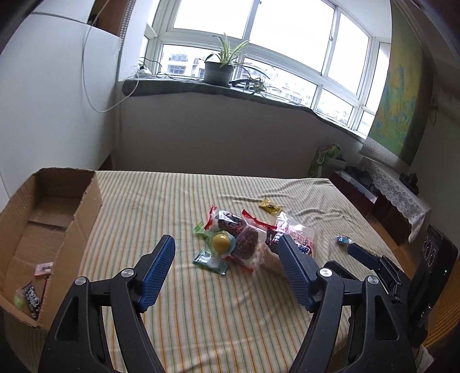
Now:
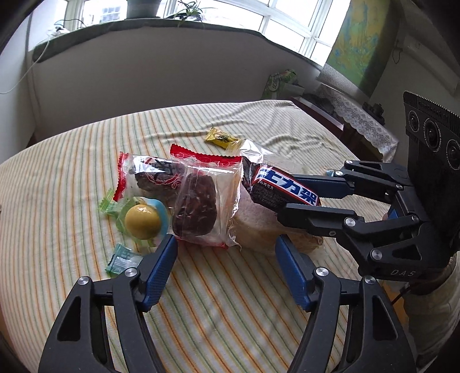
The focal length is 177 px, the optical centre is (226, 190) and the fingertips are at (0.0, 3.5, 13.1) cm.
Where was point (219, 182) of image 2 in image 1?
[260, 236]
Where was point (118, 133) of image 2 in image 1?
[204, 188]
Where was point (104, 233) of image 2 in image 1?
[194, 243]
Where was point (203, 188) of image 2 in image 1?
[251, 237]
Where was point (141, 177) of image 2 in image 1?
[221, 221]
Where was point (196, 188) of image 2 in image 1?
[246, 235]
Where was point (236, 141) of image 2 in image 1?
[279, 210]
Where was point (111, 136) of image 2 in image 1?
[200, 189]
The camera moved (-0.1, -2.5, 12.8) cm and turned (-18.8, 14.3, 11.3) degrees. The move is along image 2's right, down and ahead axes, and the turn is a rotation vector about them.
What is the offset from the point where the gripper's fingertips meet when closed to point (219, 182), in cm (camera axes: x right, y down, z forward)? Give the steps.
In image 1: (260, 236)
Lens distortion: too large to triangulate
Estimated depth ≈ 11.8 cm
Right of the camera = (x − centre x) × depth / focal length = (219 − 226) × 11.8 / 177 = -0.5 cm
Down from the camera = (y − centre y) × depth / focal length = (182 − 190) × 11.8 / 177 = -0.5 cm
From the fingertips = (right, down, depth) − fingertips = (-0.5, -0.5, 11.8) − (0.0, 3.5, 13.1) = (-0.5, -4.0, -1.3) cm
Would the fingertips close on that exact spot? no
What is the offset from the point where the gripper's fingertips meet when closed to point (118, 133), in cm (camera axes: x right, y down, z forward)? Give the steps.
In image 1: (204, 188)
Lens distortion: too large to triangulate
Estimated depth ≈ 19.3 cm
Right of the camera ≈ -14.2 cm
Down from the camera ≈ -7.5 cm
From the fingertips = (right, down, depth) − fingertips = (-14.2, -7.5, 19.3) − (0.0, 3.5, 13.1) = (-14.2, -11.0, 6.2) cm
Would the fingertips close on that exact spot? no
